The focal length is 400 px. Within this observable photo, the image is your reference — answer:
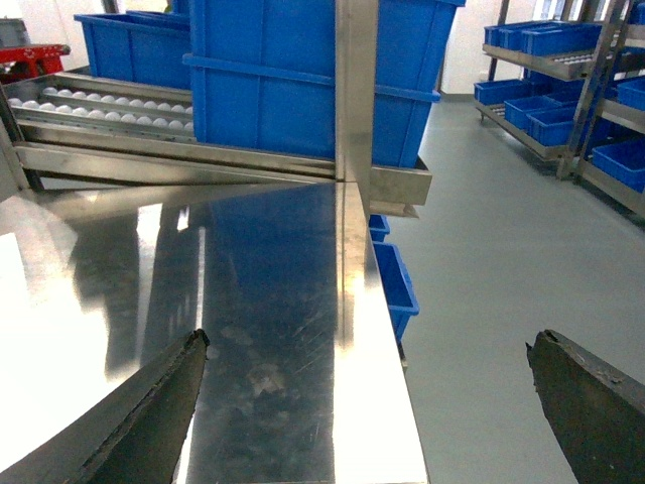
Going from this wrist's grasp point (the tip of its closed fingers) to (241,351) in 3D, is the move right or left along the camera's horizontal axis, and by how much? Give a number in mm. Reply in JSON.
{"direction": "left", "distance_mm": 92}

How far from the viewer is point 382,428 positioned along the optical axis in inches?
12.07

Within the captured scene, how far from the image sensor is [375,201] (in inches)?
33.47

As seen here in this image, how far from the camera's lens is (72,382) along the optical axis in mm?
349

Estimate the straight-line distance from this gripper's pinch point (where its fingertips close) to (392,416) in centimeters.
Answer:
24.2

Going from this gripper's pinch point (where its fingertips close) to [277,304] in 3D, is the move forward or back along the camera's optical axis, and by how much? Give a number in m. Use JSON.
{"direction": "forward", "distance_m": 0.341}

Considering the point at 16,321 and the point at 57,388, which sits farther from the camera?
the point at 16,321

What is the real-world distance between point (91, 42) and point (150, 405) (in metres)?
1.34

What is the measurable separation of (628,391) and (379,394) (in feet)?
0.91

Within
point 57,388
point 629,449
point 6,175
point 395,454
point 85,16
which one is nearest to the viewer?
point 629,449

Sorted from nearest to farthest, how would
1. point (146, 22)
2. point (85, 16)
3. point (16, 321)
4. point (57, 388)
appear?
point (57, 388), point (16, 321), point (85, 16), point (146, 22)

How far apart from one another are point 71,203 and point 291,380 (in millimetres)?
569

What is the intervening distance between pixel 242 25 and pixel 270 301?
0.53 m

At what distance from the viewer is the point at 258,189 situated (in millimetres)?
735

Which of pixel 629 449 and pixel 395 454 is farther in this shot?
pixel 395 454

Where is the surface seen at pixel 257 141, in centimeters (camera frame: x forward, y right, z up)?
(81.0, -14.5, 22.0)

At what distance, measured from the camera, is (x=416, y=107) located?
767mm

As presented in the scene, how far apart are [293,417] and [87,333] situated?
0.24 m

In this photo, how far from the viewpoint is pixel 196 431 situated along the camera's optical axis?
12.03 inches

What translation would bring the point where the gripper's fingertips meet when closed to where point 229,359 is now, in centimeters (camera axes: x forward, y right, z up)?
(26.9, -10.1, -7.7)

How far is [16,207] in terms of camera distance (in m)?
0.68

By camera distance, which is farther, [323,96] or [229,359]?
[323,96]

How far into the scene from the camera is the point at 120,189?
2.420 ft

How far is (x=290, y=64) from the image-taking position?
0.73 metres

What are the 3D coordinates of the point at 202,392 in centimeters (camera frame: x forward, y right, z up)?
(33.8, -10.7, -11.9)

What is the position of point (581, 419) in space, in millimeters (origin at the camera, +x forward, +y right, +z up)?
(81, 51, -34)

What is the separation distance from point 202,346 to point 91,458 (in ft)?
0.13
